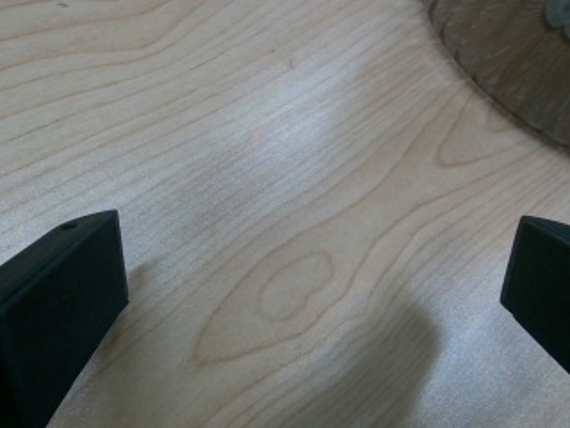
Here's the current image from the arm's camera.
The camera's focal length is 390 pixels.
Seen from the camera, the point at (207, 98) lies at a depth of 0.127m.
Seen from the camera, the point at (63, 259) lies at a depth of 0.065m.
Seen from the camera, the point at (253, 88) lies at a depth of 0.131m.
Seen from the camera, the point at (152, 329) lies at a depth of 0.096m.
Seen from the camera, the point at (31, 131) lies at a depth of 0.112m.
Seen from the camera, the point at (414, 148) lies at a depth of 0.132m.
